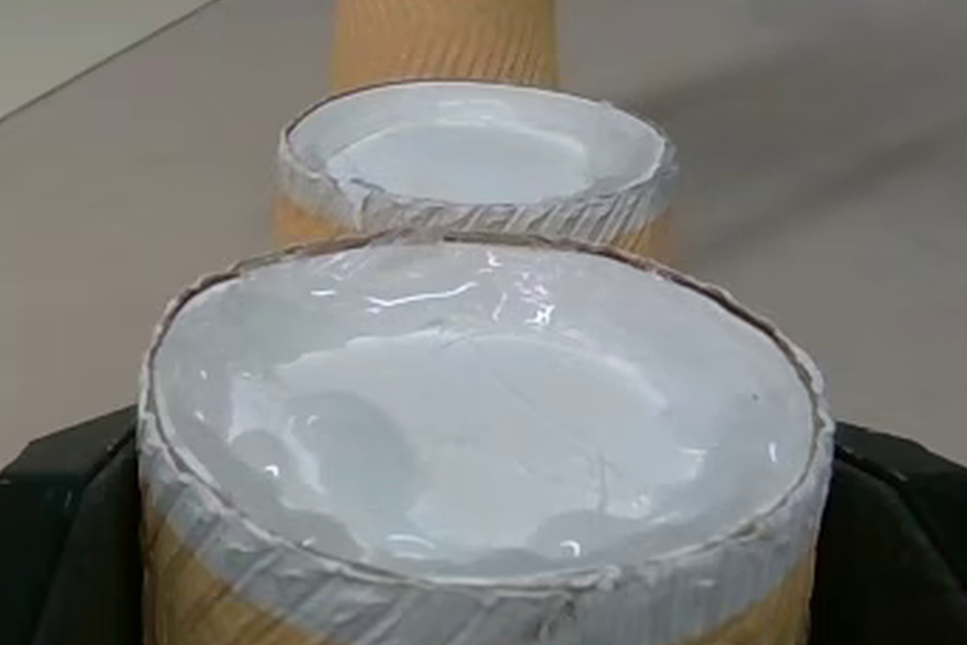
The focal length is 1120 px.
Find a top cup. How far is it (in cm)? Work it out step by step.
Pixel: (442, 1)
Endpoints: (338, 8), (553, 2)
Apparent span = √((553 - 338)² + (8 - 2)²) = 215 px
Real span ≈ 5.3 cm
Distance from the camera = focal length × real span / apparent span = 1120 × 5.3 / 215 = 27.6 cm
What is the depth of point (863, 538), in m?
0.08
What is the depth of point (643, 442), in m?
0.08
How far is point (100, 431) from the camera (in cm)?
9.0
